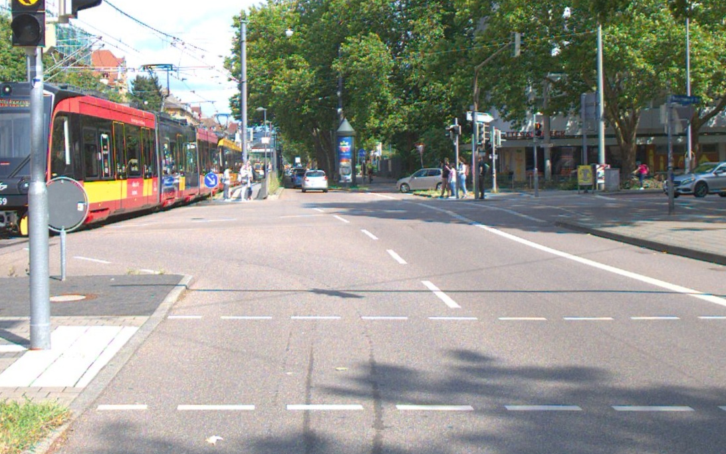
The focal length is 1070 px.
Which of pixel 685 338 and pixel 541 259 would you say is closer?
pixel 685 338

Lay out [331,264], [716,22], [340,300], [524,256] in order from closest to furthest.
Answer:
[340,300] < [331,264] < [524,256] < [716,22]

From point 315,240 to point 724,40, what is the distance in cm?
4280

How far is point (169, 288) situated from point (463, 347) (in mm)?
4678

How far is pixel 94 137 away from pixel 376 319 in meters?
18.0

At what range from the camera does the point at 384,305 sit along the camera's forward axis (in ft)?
38.6

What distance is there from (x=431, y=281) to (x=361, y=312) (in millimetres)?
3403

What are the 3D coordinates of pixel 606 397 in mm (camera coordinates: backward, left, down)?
(-7261, -1600, 1062)

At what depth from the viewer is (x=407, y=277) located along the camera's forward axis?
49.1ft

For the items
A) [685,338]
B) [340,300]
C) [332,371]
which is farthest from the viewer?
[340,300]

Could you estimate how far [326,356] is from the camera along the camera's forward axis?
8588 mm

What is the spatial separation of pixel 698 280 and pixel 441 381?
325 inches

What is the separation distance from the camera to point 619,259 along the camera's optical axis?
18.3 metres

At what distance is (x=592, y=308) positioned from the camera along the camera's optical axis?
1174cm

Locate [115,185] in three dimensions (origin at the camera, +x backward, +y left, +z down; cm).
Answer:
(-2906, 678, -106)

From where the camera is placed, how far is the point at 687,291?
13388 mm

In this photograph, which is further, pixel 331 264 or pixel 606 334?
pixel 331 264

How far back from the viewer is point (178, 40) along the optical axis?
1907 inches

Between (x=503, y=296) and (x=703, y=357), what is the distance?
408 centimetres

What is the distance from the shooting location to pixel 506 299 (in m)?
12.3

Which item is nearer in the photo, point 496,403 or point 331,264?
point 496,403

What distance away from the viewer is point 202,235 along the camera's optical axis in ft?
79.6

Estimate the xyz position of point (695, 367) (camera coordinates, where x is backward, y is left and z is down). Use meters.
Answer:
(-8.24, -2.47, 1.00)
